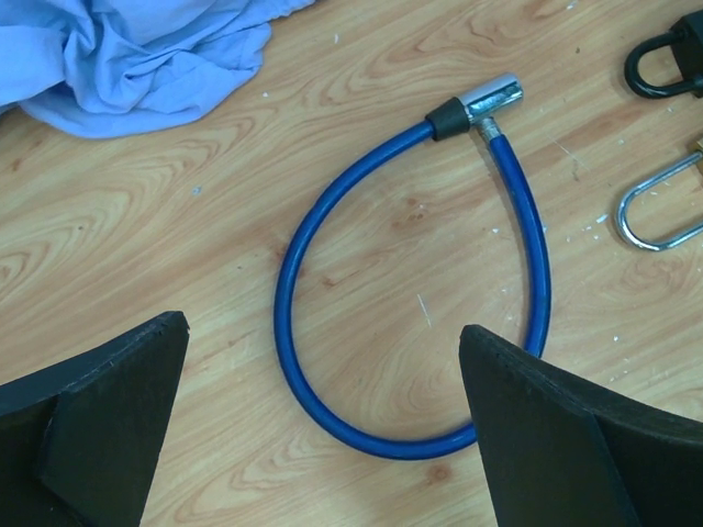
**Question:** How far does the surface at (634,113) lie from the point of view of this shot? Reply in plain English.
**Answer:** From the lens, the surface at (634,113) is about 33.1 cm away.

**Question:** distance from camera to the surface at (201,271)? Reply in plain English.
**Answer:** Seen from the camera, the surface at (201,271) lies at a depth of 31.9 cm.

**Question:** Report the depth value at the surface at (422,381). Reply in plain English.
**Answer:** The camera is separated from the surface at (422,381) by 31.1 cm.

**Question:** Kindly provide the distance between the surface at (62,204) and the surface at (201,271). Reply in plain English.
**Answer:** The surface at (62,204) and the surface at (201,271) sit about 11.4 cm from each other.

